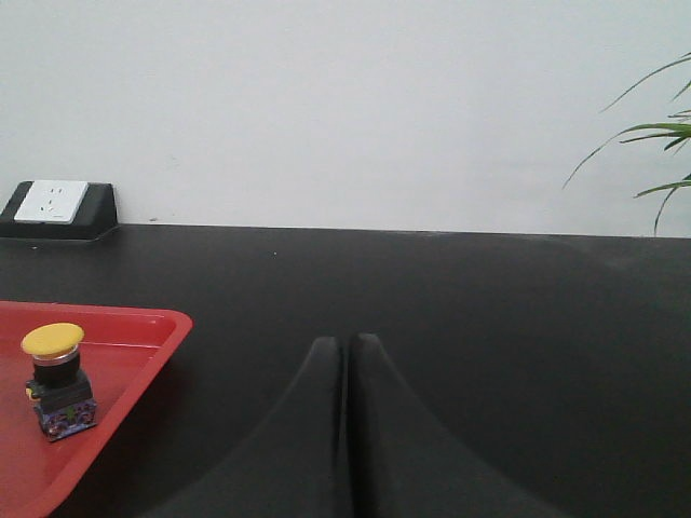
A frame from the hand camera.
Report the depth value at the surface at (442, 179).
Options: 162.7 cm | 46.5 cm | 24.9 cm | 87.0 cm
87.0 cm
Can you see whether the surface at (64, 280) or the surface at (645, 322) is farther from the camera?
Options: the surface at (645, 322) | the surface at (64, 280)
the surface at (64, 280)
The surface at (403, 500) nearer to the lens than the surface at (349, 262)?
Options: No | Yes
Yes
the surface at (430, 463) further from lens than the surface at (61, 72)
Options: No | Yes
No
